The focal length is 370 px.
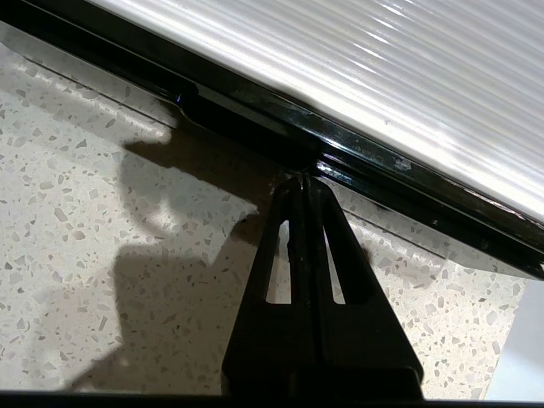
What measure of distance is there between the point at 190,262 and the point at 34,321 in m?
0.072

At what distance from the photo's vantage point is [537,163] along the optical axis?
0.114 metres

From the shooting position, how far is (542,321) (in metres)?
0.330

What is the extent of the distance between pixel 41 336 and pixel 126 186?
75 mm

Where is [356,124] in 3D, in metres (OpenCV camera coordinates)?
(0.024, -0.023, 0.107)

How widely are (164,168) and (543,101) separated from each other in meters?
0.148

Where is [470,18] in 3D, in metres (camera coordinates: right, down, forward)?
(0.063, -0.060, 0.118)

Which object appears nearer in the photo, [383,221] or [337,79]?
[337,79]

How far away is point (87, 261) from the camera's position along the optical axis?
0.537 ft

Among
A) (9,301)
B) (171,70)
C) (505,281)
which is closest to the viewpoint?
(171,70)

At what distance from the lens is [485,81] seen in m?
0.117

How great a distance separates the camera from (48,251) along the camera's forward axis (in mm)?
162

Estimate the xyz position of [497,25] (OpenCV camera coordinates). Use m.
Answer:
(0.072, -0.057, 0.119)

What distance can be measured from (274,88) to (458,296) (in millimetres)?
139

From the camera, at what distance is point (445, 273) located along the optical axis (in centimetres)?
17.8

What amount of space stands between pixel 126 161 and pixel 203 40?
8.3 cm

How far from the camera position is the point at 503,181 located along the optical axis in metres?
0.112

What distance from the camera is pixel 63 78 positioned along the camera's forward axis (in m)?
0.169

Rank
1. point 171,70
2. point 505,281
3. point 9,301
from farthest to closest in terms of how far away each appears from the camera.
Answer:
point 505,281 > point 9,301 > point 171,70

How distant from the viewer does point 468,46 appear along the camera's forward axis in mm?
118

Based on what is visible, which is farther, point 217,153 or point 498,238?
point 217,153

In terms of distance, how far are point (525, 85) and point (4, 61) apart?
0.211m

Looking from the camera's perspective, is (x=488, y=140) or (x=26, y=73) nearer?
(x=488, y=140)
